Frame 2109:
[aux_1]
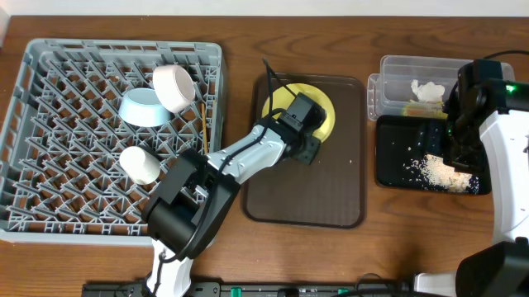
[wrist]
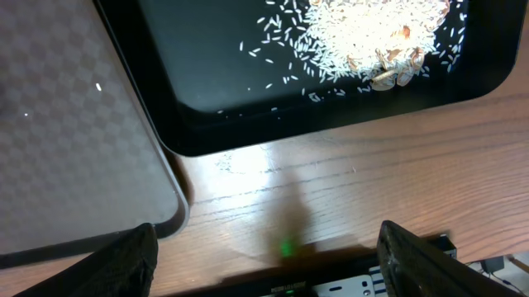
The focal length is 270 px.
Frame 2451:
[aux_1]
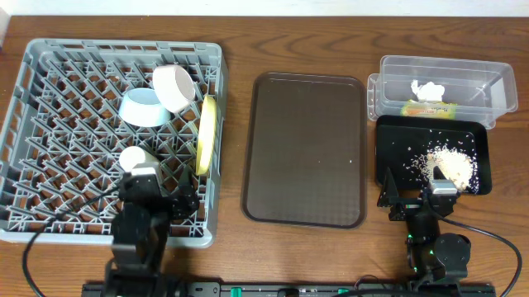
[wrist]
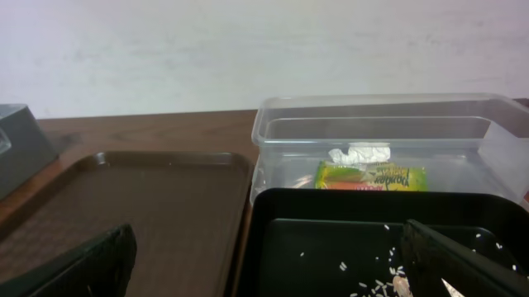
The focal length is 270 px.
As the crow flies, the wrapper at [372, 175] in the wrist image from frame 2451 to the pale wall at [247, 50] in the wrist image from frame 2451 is 0.363 m.
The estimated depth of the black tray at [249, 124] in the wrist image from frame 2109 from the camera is 0.245 m.
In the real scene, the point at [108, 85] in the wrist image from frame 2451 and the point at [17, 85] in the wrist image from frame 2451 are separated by 0.217 m, point to point.
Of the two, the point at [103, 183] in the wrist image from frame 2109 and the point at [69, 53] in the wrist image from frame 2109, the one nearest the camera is the point at [69, 53] in the wrist image from frame 2109.
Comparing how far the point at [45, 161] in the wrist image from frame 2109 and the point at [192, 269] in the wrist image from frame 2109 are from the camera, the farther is the point at [192, 269] in the wrist image from frame 2109.
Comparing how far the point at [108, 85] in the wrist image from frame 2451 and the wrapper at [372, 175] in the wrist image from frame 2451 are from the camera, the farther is the point at [108, 85] in the wrist image from frame 2451.
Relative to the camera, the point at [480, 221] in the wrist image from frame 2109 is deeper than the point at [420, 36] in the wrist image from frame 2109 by 0.108 m.
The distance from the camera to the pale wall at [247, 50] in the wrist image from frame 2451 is 0.547 m.
